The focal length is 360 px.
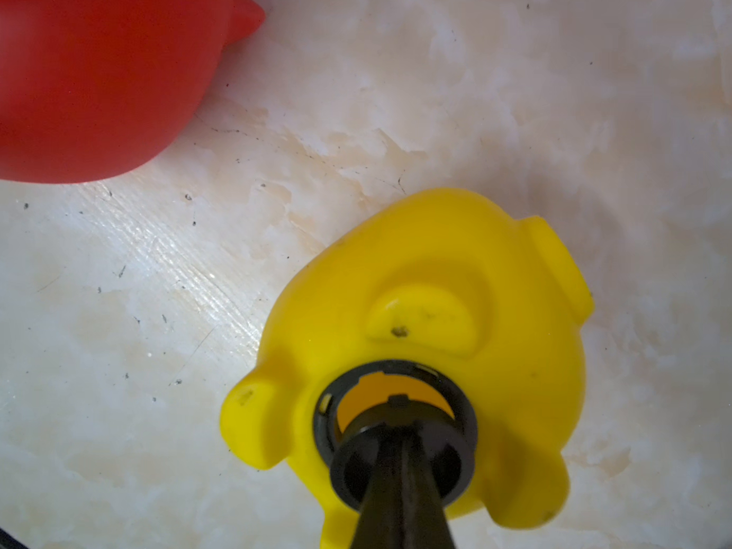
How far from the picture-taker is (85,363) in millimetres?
201

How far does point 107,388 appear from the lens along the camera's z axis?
0.666ft

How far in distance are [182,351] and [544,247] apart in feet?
0.60

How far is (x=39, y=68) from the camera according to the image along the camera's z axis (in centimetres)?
9.3

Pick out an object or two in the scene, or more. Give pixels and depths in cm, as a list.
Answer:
- yellow bank (418, 258): 9.5 cm

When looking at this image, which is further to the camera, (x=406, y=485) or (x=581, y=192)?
(x=581, y=192)

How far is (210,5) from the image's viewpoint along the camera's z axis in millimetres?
119

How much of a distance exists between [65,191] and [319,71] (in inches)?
5.25

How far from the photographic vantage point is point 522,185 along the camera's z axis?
179 millimetres

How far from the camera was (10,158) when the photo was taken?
108 millimetres

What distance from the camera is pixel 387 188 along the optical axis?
0.18 meters

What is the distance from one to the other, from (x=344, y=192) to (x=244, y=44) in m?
0.08

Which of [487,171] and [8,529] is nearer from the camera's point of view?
[487,171]

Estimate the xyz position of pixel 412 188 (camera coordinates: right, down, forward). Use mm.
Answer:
(24, -42, 180)

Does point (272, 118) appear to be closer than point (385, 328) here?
No

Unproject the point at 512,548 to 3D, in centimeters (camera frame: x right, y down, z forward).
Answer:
(9.1, 15.7, 21.9)

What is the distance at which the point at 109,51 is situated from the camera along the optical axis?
3.94 inches

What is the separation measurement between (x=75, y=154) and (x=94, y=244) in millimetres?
86
